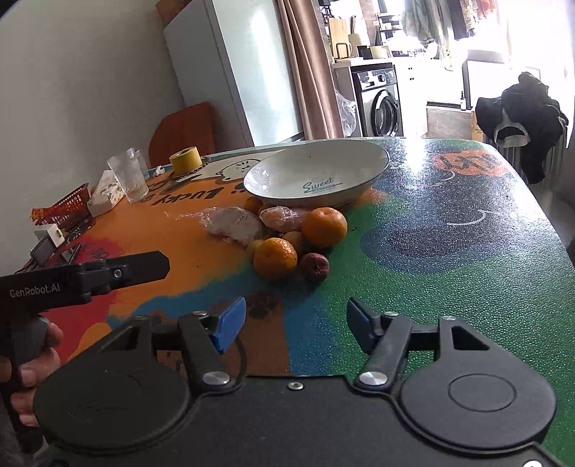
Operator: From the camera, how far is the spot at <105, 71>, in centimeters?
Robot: 90.9
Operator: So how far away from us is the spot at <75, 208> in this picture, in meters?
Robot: 0.595
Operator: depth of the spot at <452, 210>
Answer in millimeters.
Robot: 268
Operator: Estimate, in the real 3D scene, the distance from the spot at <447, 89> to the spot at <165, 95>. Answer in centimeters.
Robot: 253.0
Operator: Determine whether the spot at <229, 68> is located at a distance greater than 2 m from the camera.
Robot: no
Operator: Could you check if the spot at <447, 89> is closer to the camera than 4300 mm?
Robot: yes
